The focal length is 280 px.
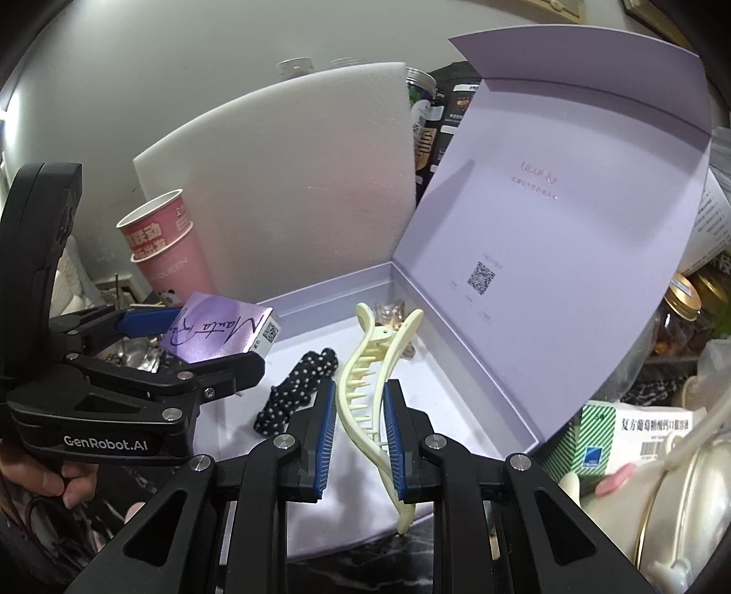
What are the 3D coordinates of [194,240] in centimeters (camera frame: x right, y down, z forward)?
(-18.8, -8.1, 27.2)

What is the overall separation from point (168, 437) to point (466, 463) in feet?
0.30

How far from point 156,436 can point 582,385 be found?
193 mm

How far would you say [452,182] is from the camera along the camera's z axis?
21.9 centimetres

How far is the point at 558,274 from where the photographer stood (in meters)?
0.14

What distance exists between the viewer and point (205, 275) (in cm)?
30.1

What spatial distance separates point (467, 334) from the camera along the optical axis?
0.19 metres

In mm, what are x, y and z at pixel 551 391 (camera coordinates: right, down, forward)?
(110, 46, 130)

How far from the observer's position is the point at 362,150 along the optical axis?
215 mm

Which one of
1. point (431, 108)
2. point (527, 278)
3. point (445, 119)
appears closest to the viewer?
point (527, 278)

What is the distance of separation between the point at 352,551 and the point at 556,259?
9.12 inches

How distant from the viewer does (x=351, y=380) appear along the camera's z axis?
0.12 meters

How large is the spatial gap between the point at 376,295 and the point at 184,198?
0.825 feet

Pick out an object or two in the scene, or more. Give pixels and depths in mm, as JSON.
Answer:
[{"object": "box", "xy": [457, 364], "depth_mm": 212}]

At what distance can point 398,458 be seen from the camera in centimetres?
7.1

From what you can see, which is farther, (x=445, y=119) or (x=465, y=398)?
(x=445, y=119)

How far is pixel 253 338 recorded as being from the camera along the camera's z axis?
0.14m

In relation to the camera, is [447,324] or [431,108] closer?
[447,324]
